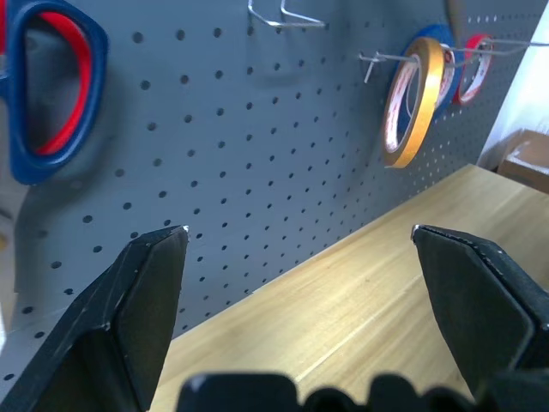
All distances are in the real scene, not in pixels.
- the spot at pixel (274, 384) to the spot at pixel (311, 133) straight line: 10.5 inches
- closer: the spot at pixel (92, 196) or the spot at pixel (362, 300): The spot at pixel (92, 196)
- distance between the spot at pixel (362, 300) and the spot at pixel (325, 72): 8.9 inches
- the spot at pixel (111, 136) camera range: 7.3 inches
